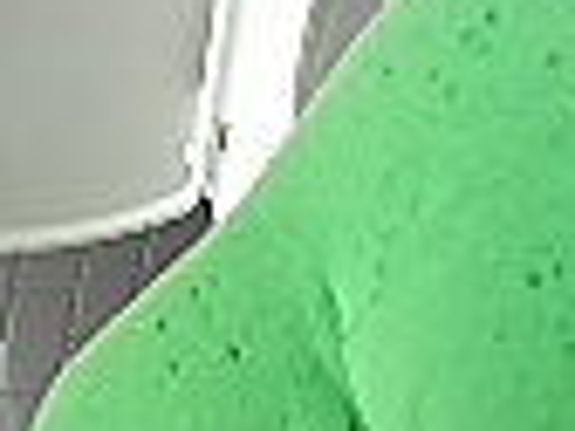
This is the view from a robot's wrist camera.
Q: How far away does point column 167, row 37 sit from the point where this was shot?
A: I'd estimate 0.458 metres.
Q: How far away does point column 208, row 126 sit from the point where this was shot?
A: I'd estimate 0.468 metres.
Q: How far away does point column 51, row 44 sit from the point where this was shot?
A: I'd estimate 0.430 metres.
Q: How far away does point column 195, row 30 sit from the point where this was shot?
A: I'd estimate 0.463 metres.
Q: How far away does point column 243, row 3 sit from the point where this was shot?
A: I'd estimate 0.448 metres.
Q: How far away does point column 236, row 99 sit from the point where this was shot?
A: I'd estimate 0.457 metres.
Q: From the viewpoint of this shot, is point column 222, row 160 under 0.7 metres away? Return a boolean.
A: true
